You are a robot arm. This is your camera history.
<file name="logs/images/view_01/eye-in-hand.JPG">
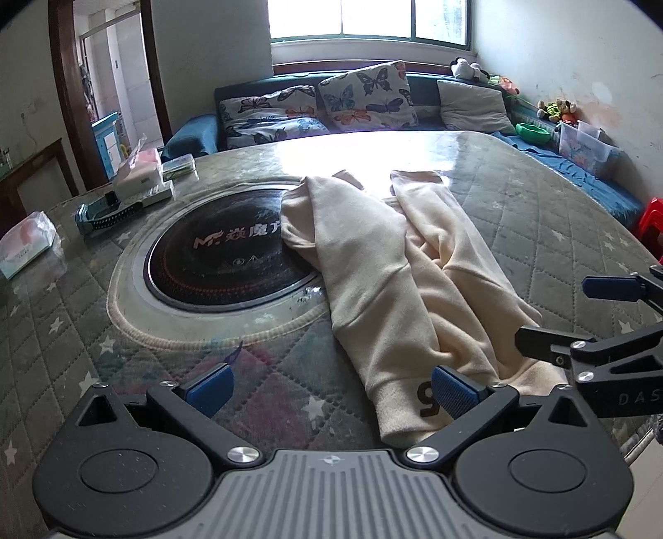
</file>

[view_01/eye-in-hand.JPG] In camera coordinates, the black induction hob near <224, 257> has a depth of 31 centimeters.
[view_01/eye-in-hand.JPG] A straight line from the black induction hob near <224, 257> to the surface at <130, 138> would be 448 centimeters long.
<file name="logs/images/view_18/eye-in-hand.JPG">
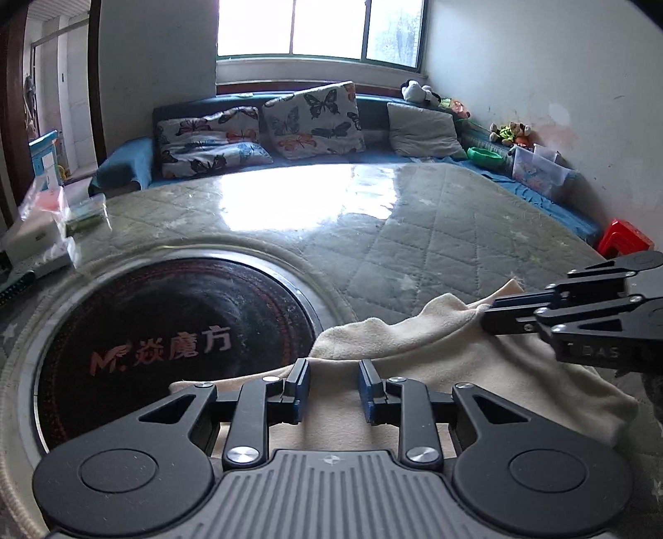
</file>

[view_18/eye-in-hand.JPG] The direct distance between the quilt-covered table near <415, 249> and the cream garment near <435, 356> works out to 16 centimeters.
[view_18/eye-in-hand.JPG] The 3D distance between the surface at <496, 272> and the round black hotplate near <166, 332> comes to 31 centimeters.
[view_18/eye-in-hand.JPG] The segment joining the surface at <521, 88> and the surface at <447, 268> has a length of 245 centimeters.
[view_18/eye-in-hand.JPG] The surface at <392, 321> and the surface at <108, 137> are 212 centimeters apart.
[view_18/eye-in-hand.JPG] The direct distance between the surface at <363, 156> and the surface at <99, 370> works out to 186 centimeters.
